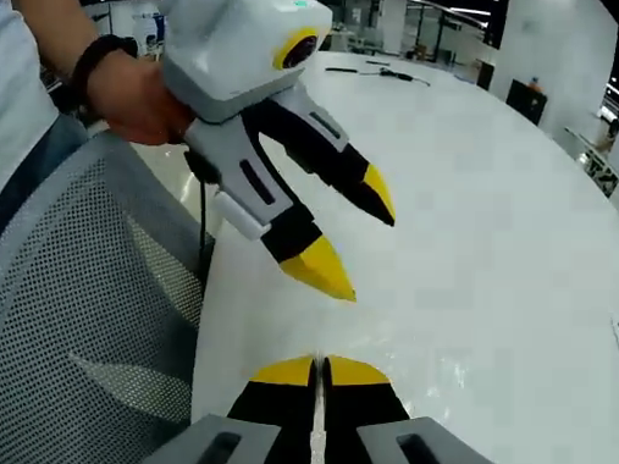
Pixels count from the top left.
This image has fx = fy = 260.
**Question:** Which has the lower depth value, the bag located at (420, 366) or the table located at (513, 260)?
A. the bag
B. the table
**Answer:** A.

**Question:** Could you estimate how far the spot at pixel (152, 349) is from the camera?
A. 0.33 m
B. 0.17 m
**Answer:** B.

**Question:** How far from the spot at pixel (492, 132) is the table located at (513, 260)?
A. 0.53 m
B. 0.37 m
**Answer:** A.

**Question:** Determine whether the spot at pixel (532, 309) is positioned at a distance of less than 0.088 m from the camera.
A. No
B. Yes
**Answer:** A.

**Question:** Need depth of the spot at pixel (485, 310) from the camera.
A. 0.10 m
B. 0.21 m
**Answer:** B.

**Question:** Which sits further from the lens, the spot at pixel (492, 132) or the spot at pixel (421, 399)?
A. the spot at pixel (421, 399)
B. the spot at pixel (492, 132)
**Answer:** B.

